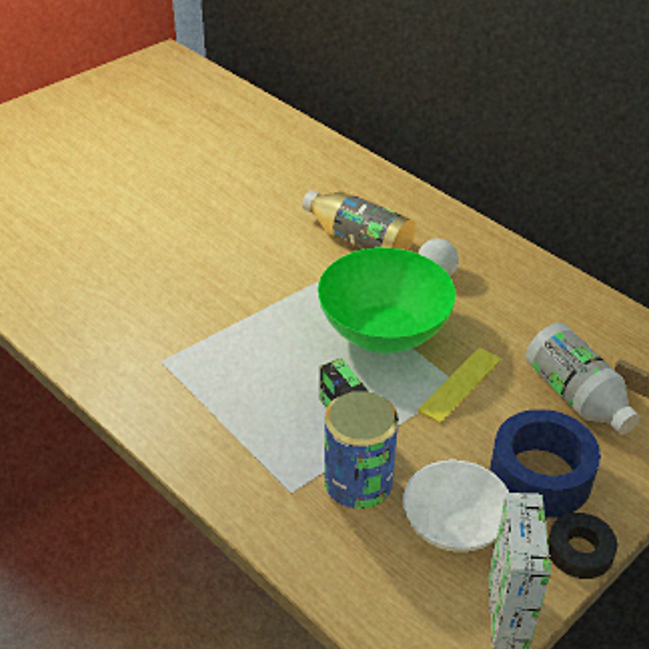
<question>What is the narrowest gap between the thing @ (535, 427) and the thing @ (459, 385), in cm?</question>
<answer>7.3</answer>
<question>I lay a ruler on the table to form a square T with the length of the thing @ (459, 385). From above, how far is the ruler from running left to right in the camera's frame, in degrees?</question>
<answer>38</answer>
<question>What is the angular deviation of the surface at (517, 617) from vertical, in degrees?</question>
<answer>0</answer>
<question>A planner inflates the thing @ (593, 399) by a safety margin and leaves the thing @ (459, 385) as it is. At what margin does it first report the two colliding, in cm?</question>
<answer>3.4</answer>
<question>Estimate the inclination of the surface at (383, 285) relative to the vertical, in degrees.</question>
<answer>40</answer>
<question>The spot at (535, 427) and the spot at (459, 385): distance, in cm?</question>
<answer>12.4</answer>
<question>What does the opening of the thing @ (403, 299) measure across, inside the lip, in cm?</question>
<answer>16.5</answer>
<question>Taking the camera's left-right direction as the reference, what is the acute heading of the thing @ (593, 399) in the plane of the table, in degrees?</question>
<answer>61</answer>
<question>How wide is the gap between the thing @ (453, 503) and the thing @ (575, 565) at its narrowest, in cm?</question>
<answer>4.4</answer>
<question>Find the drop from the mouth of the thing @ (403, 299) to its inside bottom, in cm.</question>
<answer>6.3</answer>
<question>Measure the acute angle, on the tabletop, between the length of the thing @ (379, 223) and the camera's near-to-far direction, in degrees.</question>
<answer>55</answer>
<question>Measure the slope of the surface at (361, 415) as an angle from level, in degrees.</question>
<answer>0</answer>
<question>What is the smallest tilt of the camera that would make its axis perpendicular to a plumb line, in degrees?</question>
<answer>42</answer>
